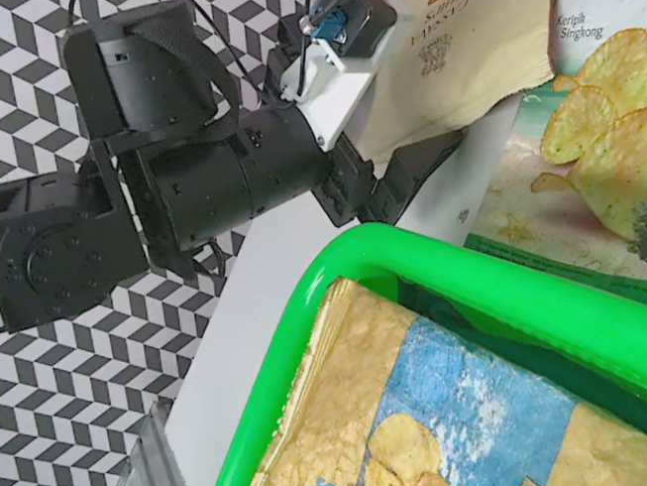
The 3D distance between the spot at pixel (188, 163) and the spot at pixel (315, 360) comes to 127 mm.
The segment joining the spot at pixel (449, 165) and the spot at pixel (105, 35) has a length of 225 mm.
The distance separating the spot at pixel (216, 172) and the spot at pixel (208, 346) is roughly 336 mm.
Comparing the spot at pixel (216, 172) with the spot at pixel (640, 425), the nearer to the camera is the spot at pixel (640, 425).
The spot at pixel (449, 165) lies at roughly 436 mm from the camera.
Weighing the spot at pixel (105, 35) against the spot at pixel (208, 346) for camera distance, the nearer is the spot at pixel (105, 35).
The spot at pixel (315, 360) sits 333 mm from the camera.
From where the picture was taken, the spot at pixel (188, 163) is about 374 mm away.
